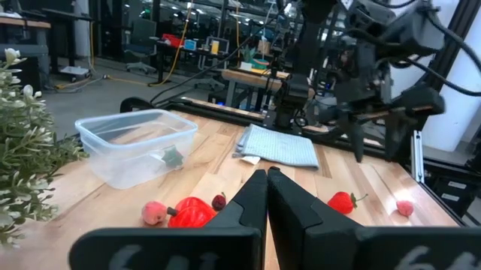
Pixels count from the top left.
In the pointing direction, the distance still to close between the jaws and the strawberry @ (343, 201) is 264 millimeters.
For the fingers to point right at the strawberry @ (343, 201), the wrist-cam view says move down.
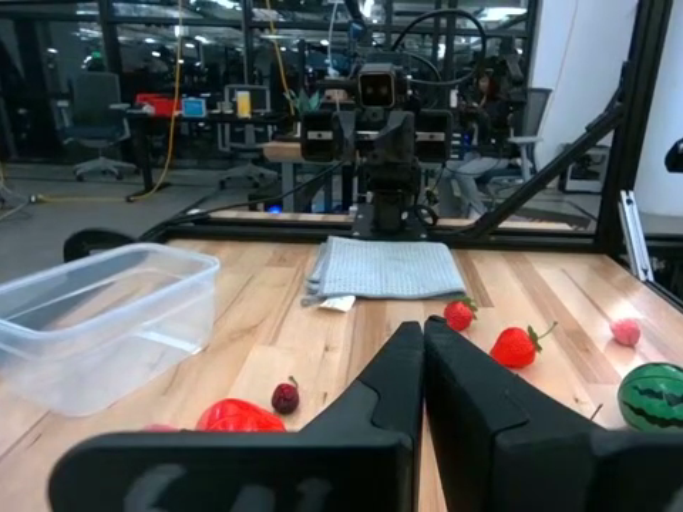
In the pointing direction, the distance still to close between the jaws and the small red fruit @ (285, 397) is 215 millimeters.
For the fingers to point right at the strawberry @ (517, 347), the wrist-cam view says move down.
